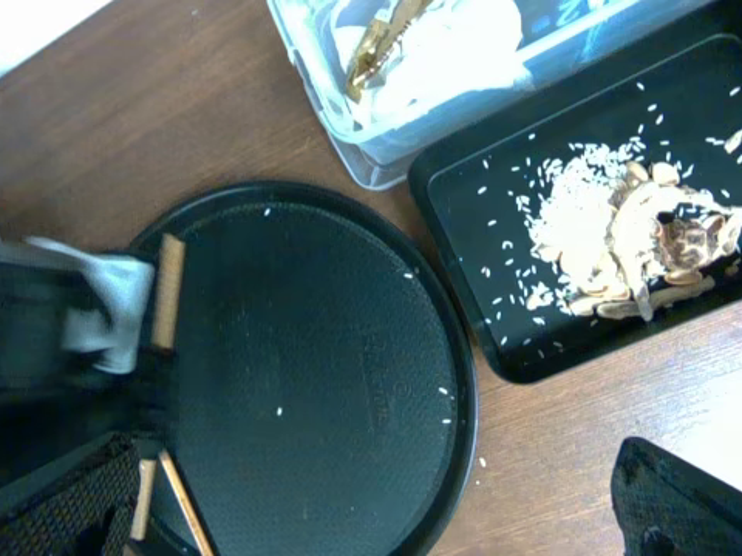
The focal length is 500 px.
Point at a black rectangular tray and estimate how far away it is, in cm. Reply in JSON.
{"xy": [739, 45], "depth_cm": 36.2}
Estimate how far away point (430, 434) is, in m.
0.395
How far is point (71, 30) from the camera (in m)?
0.515
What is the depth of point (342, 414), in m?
0.414
